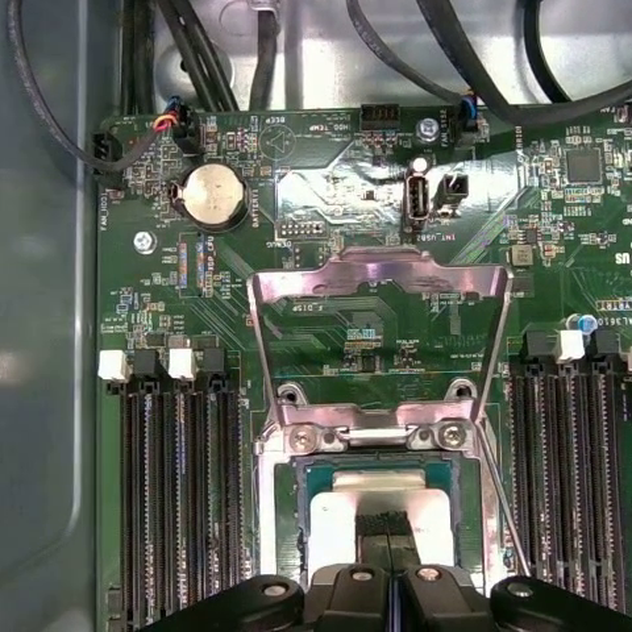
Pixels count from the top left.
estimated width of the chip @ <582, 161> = 1.1 cm
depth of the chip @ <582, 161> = 17.4 cm
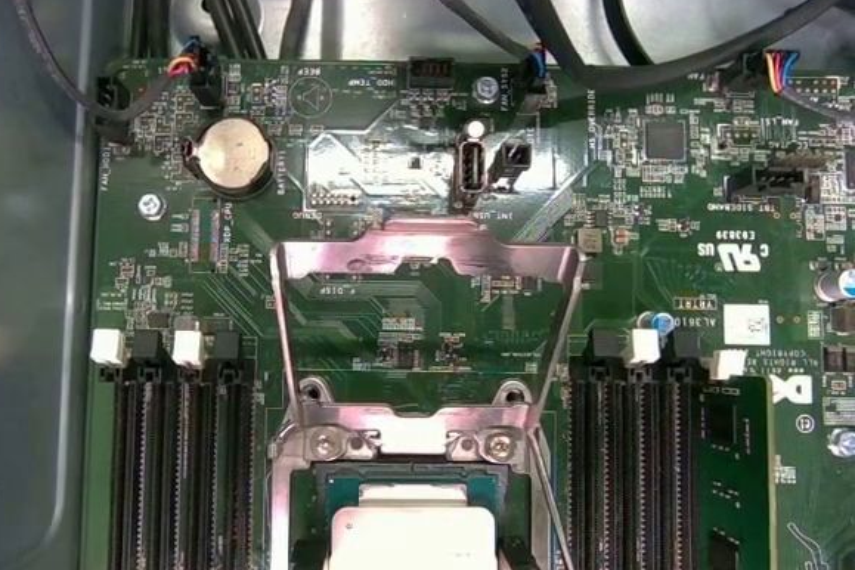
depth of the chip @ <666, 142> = 16.7 cm
